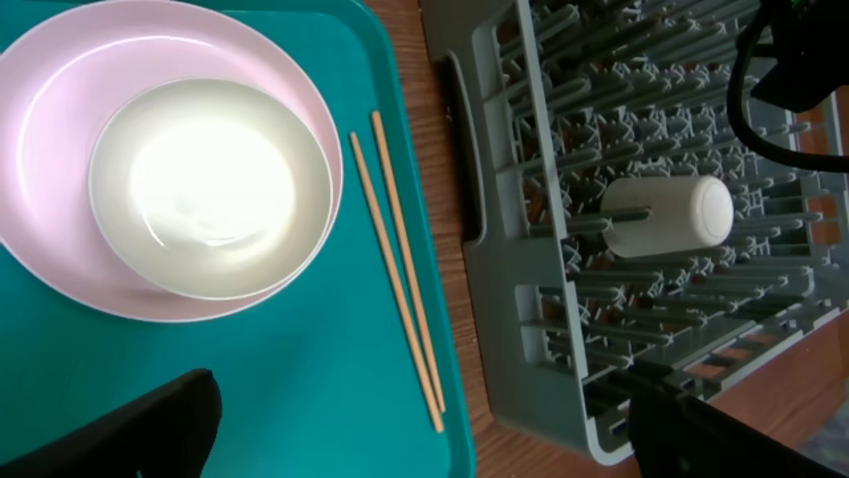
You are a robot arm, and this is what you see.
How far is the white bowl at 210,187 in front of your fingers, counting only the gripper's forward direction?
182 millimeters.
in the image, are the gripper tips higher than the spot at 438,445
Yes.
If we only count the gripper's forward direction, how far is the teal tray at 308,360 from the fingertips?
157 millimeters.
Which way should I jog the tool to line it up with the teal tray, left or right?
Left.
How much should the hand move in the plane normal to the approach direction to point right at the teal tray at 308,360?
Left 80 millimeters, down 131 millimeters.
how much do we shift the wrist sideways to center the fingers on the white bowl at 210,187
Left 133 millimeters.
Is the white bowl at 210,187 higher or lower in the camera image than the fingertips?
Higher.
